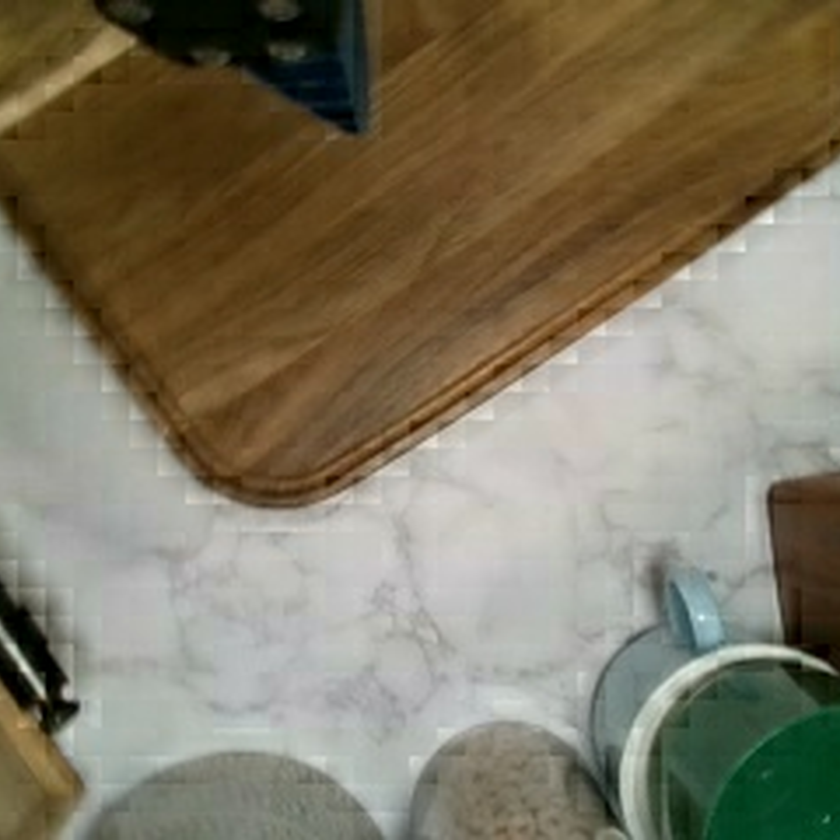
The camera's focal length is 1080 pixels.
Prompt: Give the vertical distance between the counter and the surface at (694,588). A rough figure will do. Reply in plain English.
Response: It's 6 cm up.

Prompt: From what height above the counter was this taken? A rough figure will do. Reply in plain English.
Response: The camera is at 51 cm.

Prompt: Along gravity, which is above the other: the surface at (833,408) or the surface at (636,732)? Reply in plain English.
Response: The surface at (636,732) is higher.

